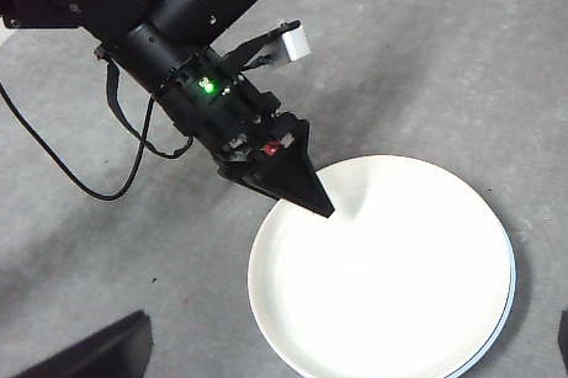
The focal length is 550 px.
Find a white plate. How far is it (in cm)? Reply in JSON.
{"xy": [382, 299], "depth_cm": 43.7}
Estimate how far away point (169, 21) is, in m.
0.35
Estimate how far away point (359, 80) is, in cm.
59.8
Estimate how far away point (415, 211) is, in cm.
47.1
